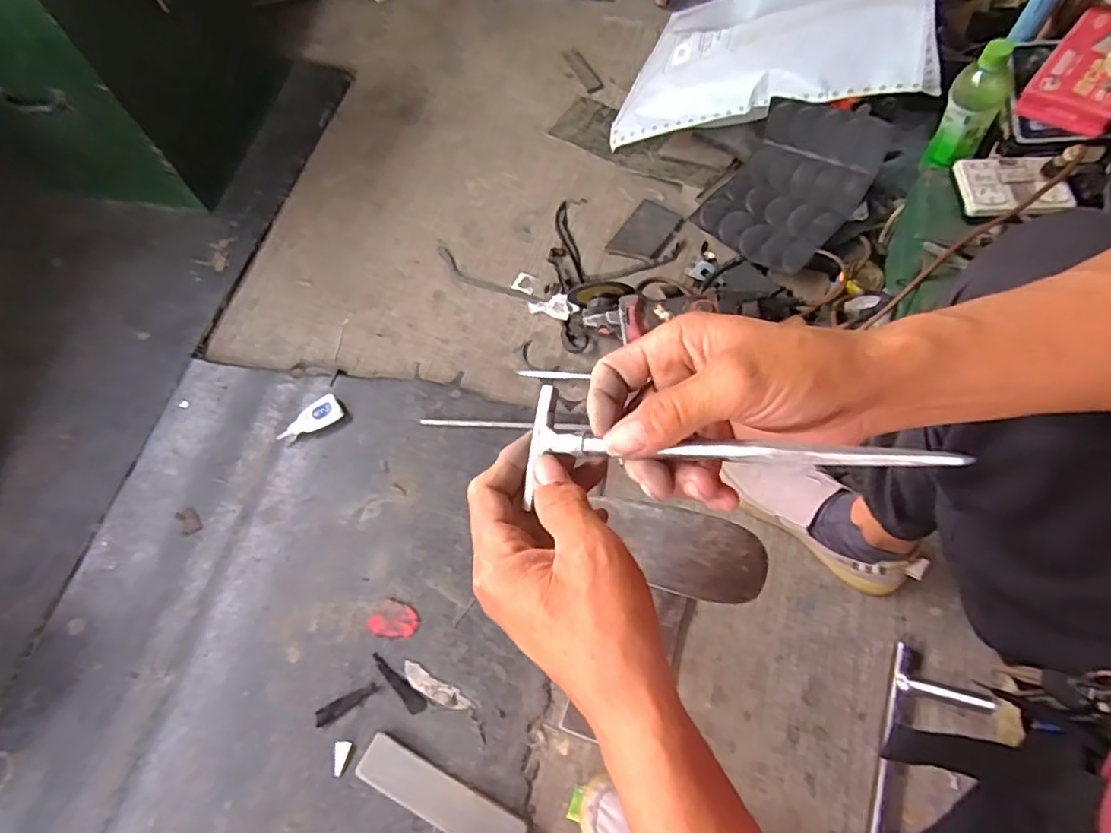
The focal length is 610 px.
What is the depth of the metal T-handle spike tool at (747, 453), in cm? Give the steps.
Edge pixels: (523, 507), (972, 459)
Actual size across the line of sight ~ 20.2 cm
Size in pixels = sqrt((972 - 523)**2 + (507 - 459)**2) = 452 px
Distance = focal length * actual size / size in pixels = 610 * 20.2 / 452 = 27.3 cm
